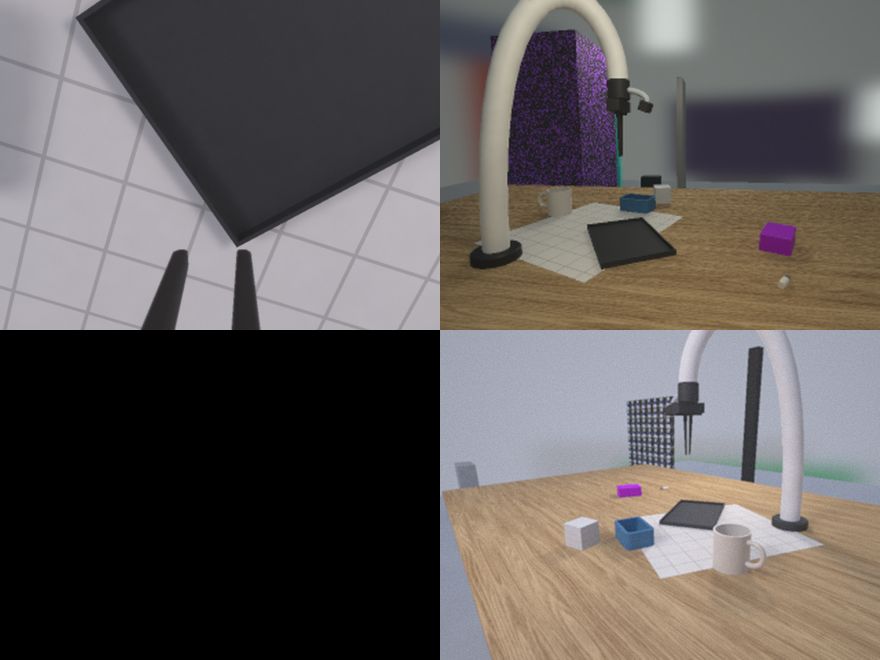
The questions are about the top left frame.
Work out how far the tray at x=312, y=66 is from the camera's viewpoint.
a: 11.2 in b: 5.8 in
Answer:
a
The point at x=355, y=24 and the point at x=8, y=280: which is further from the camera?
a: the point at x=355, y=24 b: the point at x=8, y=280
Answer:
b
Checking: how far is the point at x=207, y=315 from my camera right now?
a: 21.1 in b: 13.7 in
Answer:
b
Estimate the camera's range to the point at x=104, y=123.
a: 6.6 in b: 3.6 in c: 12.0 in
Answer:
c
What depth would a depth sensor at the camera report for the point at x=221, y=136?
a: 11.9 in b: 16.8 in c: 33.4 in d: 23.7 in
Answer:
a
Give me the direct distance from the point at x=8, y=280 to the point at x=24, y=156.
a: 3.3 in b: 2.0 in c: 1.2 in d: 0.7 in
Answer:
a
